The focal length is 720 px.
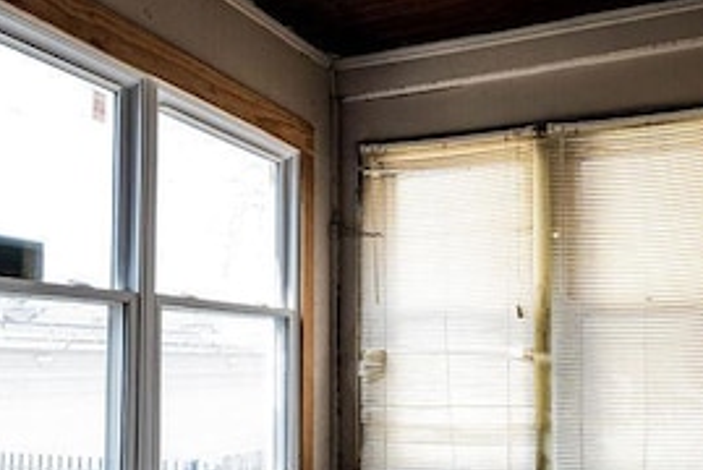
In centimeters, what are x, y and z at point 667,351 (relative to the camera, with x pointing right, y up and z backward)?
(136, -50, -289)

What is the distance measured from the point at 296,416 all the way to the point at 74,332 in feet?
3.85

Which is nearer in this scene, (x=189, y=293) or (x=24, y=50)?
(x=24, y=50)

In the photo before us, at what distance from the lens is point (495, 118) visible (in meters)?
3.47

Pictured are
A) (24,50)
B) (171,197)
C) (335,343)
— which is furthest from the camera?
(335,343)

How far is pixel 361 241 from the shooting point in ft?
12.2

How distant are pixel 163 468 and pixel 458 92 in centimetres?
216

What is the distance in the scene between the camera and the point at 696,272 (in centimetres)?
288

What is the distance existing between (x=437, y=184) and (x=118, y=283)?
5.17 feet

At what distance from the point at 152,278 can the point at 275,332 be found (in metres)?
0.83

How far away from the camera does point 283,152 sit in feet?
11.4

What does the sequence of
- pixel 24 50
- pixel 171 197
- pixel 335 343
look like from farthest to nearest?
pixel 335 343 > pixel 171 197 > pixel 24 50

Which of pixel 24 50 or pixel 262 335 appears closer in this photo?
pixel 24 50

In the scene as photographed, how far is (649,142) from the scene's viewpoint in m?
3.07

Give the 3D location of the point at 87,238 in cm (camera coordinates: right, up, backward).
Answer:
(-82, -3, -254)

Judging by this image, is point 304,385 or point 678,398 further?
point 304,385

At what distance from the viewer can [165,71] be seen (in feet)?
9.25

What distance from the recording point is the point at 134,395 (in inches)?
100

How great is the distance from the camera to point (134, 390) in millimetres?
2546

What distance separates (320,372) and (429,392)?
54 centimetres

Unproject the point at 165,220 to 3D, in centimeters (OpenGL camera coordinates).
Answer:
(-64, 3, -283)

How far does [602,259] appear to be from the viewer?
10.2 feet

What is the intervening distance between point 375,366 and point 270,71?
56.9 inches
